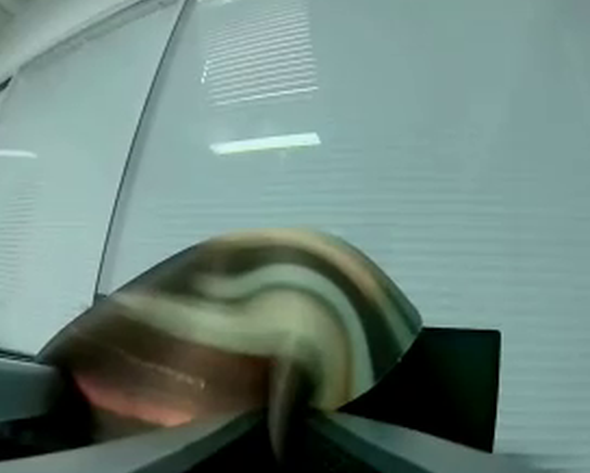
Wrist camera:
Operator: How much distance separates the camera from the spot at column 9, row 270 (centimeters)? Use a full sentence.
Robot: The range from the camera to the spot at column 9, row 270 is 90.8cm.
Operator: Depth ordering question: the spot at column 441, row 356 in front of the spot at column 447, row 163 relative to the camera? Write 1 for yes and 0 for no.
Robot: 1
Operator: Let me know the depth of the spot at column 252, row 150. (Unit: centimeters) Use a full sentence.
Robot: From the lens, the spot at column 252, row 150 is about 68.9cm away.
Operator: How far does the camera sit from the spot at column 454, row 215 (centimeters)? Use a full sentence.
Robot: The z-distance from the camera to the spot at column 454, row 215 is 51.4cm.
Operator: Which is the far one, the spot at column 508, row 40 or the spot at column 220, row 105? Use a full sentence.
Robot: Between the spot at column 508, row 40 and the spot at column 220, row 105, the one lying at greater depth is the spot at column 220, row 105.
